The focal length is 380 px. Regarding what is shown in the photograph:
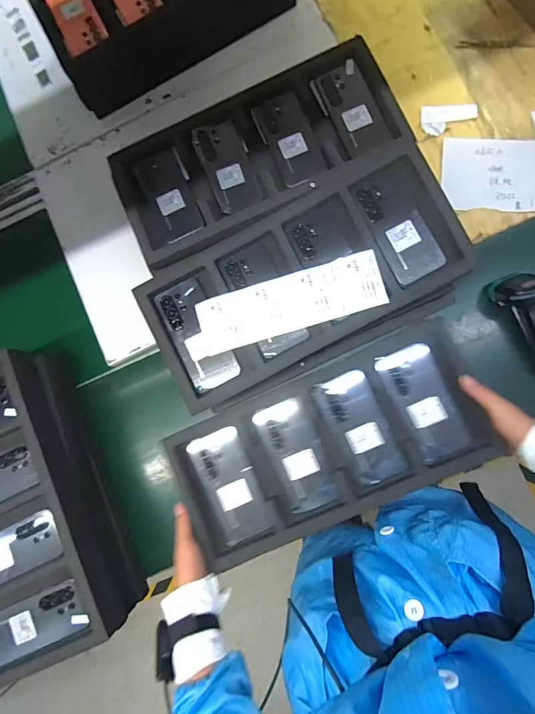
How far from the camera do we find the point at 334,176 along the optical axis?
1.976ft

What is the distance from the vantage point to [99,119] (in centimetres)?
81.6

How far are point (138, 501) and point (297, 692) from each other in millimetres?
434

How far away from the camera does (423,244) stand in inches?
22.56

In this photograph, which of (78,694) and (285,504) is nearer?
(285,504)

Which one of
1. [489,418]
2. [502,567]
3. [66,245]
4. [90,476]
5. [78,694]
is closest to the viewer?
[502,567]

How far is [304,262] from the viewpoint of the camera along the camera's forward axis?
1.922 ft

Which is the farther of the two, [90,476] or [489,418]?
[90,476]

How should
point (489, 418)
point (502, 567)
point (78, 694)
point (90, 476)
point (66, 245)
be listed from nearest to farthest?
point (502, 567), point (489, 418), point (90, 476), point (66, 245), point (78, 694)

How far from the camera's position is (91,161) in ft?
2.677

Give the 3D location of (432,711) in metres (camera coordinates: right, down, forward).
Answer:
(0.104, 0.224, 0.241)

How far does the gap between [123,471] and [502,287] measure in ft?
2.610

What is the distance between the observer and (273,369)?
583 mm

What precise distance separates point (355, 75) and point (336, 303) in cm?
40.7

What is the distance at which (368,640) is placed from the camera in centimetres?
41.3

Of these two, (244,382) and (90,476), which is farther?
(90,476)

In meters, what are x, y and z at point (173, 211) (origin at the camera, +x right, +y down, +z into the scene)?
(-0.161, -0.251, 0.657)

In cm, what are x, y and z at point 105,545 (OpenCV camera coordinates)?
(-27.8, 32.3, 65.5)

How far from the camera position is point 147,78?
79.2cm

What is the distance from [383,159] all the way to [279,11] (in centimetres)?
48.9

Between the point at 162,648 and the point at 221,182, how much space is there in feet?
2.344

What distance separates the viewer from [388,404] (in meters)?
0.590

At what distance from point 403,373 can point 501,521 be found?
25.9 centimetres
